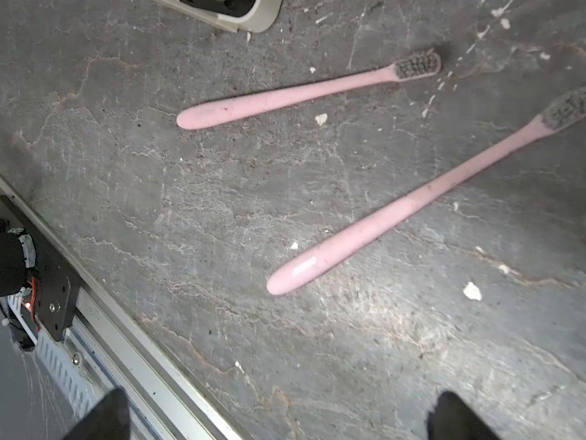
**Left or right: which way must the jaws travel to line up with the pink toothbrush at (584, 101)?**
For the pink toothbrush at (584, 101), it's right.

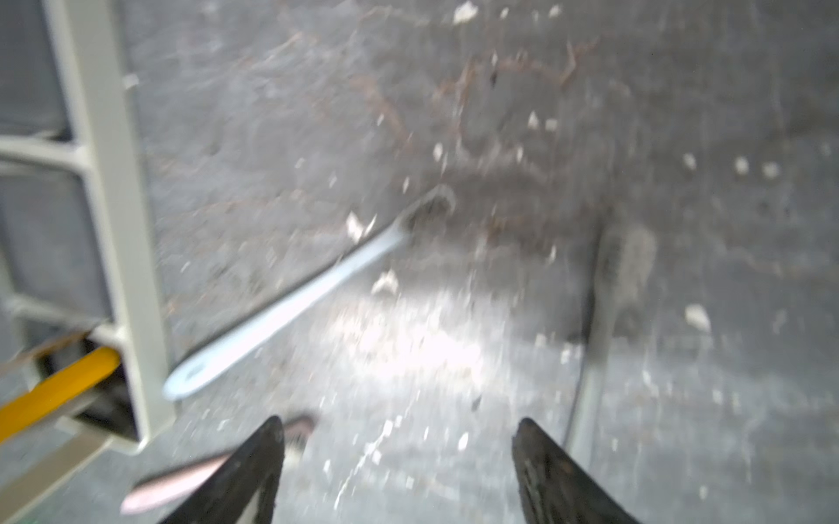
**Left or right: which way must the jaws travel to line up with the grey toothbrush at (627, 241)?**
For the grey toothbrush at (627, 241), it's right.

